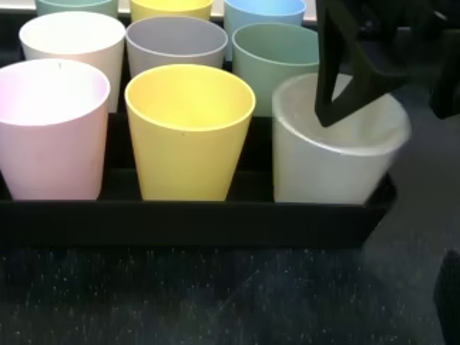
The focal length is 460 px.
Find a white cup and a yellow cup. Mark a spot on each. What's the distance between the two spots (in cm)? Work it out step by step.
White cup: pixel (332, 160), depth: about 25.0 cm
Yellow cup: pixel (190, 100), depth: about 29.8 cm
Gap in the image plane: about 8.5 cm
Depth gap = 29.8 - 25.0 = 4.8 cm
Distance = sqrt(gap in the image plane^2 + depth gap^2) = sqrt(8.5^2 + 4.8^2) = 9.8 cm
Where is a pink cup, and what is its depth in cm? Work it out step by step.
Location: (40, 99)
Opposite edges: (41, 60), (41, 198)
Apparent span = 198 - 60 = 138 px
Real span: about 8.4 cm
Distance = focal length * real span / apparent span = 460 * 8.4 / 138 = 28.0 cm
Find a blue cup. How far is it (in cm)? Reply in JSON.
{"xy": [275, 3], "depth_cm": 42.8}
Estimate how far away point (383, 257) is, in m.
0.29
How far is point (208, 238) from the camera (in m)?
0.28
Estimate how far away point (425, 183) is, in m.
0.35
